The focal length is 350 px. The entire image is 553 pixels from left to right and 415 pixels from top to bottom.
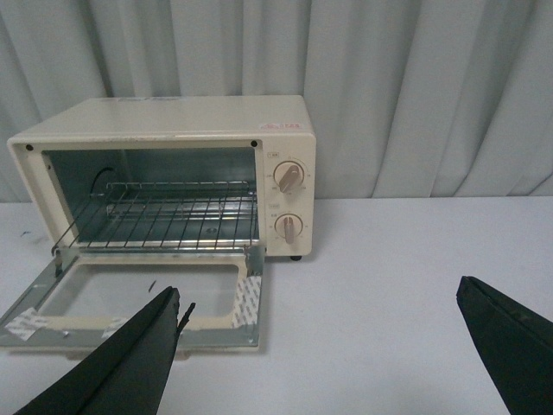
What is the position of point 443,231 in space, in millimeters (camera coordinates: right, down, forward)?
(294, 35, 603)

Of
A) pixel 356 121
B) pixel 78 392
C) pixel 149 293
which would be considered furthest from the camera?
pixel 356 121

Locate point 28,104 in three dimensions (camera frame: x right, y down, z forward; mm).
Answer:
(-392, -170, 539)

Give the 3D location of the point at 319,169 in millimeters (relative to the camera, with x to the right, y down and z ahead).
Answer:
(75, -75, 608)

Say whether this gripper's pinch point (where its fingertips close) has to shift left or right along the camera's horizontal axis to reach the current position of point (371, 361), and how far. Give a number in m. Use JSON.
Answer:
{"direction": "right", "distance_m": 0.096}

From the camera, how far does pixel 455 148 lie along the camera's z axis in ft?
1.987

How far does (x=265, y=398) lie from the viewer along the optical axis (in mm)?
337

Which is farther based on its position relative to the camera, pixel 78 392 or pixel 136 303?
pixel 136 303

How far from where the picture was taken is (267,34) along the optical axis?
49.1cm

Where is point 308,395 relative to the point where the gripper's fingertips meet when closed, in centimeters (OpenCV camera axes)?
(2.3, 16.0, 24.0)

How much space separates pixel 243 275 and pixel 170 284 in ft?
0.349

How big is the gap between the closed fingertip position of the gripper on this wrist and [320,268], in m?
0.412

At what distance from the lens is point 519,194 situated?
66.0 centimetres

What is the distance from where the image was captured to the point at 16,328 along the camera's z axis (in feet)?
1.209

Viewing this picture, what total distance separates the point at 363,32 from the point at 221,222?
346mm

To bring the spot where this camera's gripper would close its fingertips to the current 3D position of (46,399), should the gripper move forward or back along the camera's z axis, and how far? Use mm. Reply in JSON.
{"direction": "back", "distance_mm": 38}

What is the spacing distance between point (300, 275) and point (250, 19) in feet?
1.189

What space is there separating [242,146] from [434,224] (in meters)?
0.407

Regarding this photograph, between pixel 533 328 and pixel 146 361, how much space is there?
0.088 metres

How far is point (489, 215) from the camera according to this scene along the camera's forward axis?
0.643m

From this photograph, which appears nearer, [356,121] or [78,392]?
[78,392]

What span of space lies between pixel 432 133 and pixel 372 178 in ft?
0.401

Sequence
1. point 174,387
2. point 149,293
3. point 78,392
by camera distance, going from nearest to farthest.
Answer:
1. point 78,392
2. point 174,387
3. point 149,293

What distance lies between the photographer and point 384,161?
0.595 m

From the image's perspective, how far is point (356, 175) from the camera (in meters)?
0.618

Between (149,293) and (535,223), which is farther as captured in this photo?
(535,223)

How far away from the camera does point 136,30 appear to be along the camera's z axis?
19.07 inches
